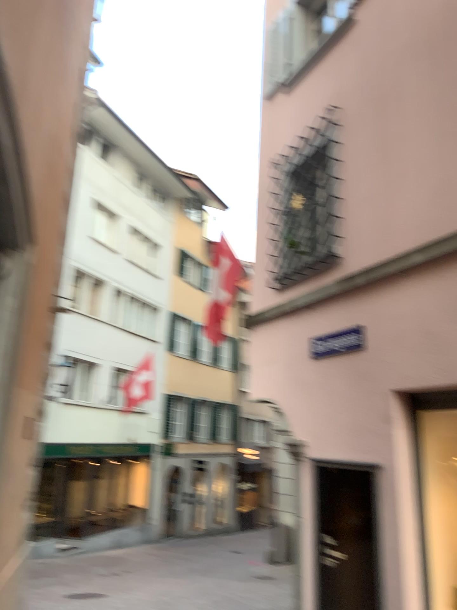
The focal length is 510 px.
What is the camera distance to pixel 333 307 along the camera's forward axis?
4824 mm

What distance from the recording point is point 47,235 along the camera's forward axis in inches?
121

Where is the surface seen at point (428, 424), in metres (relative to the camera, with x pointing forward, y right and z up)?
(3.94, 1.54, -0.93)

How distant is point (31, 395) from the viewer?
130 inches

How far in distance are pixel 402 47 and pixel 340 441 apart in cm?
346

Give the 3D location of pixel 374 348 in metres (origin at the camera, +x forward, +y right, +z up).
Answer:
(4.22, 1.20, -0.37)

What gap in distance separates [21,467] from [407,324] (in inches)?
115

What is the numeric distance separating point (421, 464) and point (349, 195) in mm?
2432

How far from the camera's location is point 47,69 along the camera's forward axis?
2.71 m

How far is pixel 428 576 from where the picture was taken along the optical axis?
12.5ft

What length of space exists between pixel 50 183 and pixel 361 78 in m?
3.36

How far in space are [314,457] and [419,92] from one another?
327 cm

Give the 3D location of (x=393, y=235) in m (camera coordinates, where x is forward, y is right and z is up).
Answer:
(4.18, 1.34, 0.55)

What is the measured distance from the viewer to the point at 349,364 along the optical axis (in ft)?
14.7

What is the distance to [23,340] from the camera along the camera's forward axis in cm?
293

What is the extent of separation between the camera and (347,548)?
13.6 feet

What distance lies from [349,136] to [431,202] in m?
1.43

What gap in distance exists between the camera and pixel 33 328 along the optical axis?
311 cm
